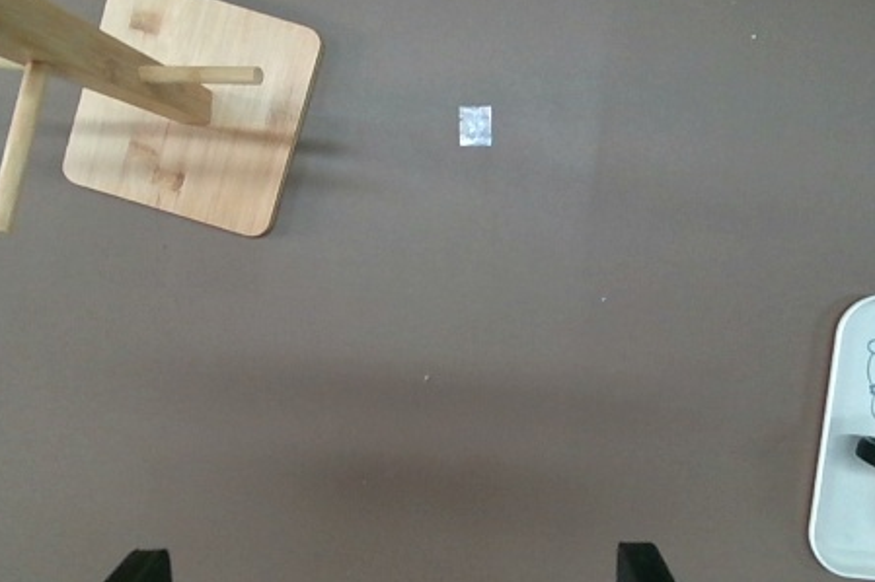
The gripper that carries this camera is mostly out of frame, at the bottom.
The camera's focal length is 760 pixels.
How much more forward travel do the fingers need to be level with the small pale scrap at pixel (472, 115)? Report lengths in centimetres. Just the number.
41.5
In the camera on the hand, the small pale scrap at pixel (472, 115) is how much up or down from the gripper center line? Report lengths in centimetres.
14.8 up
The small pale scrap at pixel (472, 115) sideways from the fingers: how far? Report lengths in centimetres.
2.9 right
